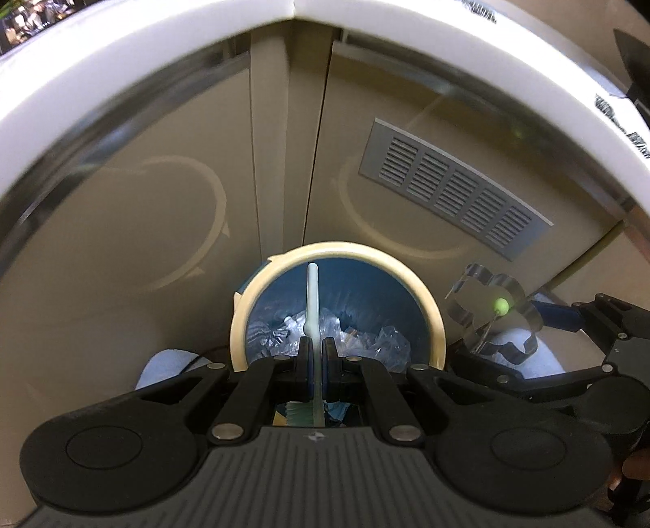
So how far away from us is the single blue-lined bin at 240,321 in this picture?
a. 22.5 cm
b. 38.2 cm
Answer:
b
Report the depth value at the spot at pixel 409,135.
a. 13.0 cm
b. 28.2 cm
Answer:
b
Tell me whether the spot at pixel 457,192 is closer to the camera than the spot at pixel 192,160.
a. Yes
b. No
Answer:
b
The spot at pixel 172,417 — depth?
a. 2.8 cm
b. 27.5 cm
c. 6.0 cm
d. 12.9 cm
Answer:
c
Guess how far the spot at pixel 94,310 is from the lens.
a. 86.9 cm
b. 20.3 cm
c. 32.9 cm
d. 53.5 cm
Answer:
b
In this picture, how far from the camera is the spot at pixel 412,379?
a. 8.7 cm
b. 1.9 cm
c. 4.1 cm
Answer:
a
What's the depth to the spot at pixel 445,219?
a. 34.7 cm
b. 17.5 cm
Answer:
a
